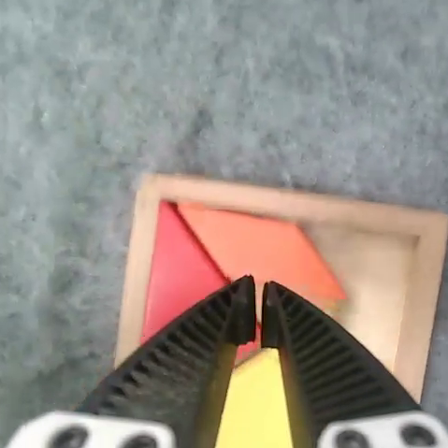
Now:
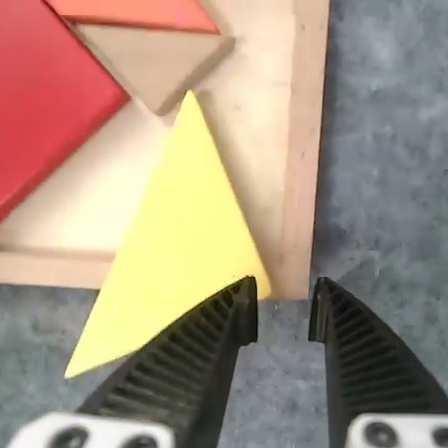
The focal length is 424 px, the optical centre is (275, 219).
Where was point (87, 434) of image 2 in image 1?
on the gripper
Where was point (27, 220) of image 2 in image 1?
hidden
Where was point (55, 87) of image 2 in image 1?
hidden
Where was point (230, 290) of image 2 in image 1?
on the gripper
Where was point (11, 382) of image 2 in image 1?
out of view
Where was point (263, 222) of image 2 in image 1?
hidden
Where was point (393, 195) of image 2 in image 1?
out of view
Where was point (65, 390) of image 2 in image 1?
out of view
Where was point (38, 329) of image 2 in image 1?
out of view
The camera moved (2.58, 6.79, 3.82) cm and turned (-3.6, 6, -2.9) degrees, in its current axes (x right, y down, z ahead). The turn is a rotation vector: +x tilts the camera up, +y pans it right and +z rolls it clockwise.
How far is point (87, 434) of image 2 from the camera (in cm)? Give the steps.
In image 1: it moves with the camera, so can't triangulate
Depth by eye ≈ 7.2 cm
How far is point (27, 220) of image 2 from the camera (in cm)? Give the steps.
In image 1: hidden, so can't triangulate
Depth by eye ≈ 14.8 cm
